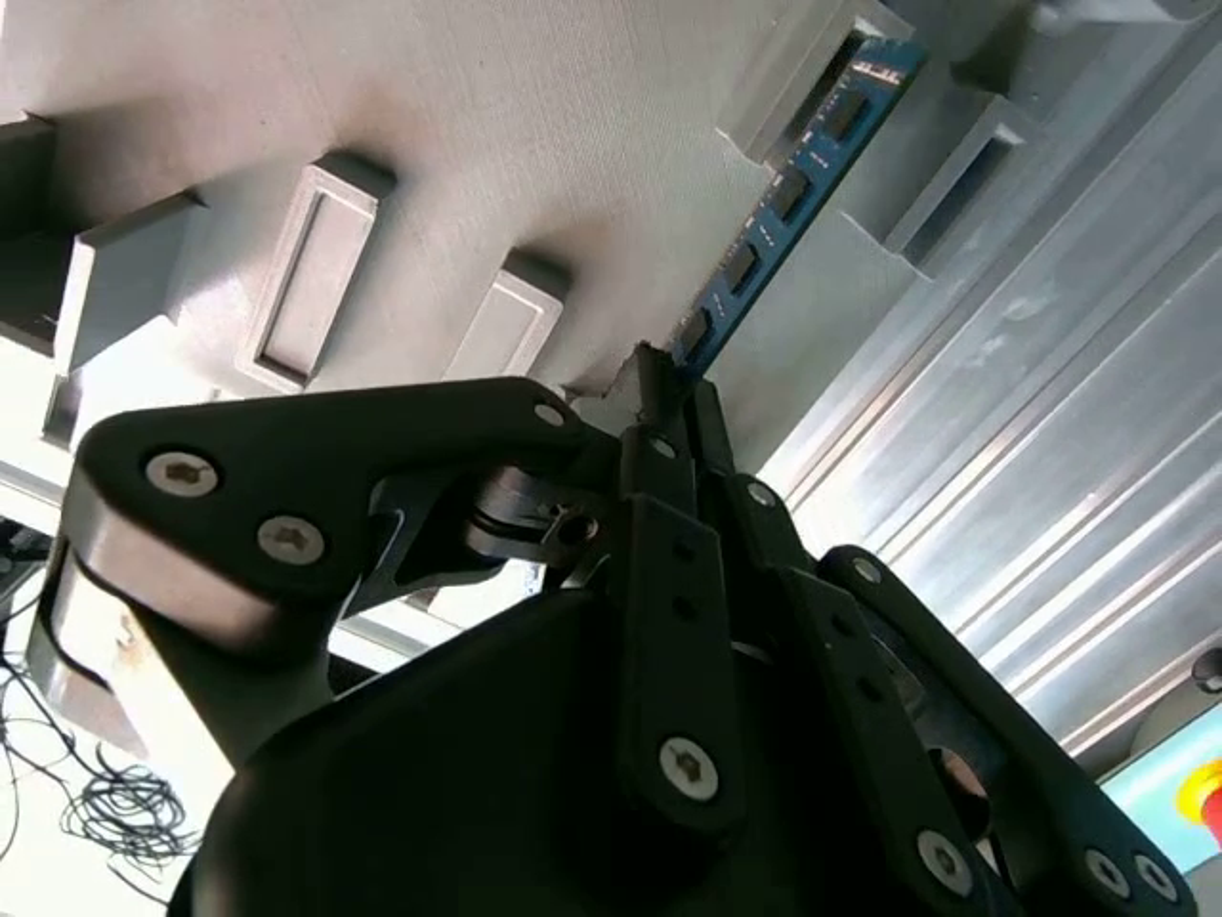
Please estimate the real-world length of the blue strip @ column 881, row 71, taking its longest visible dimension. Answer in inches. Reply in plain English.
around 2.8 inches

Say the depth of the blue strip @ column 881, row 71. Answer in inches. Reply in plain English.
It's 5.3 inches away.

